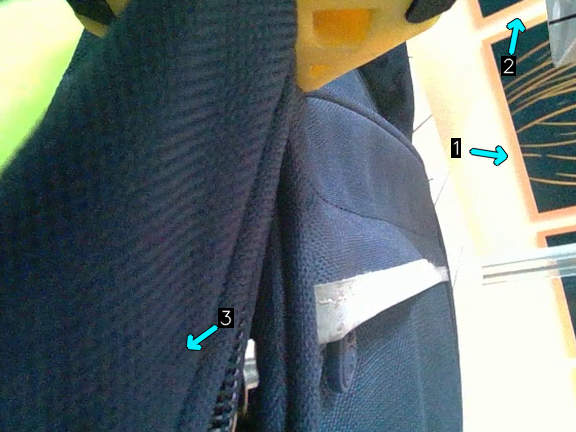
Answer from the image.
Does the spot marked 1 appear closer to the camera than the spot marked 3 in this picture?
No.
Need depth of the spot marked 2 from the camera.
651 mm.
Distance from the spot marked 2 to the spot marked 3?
775 mm.
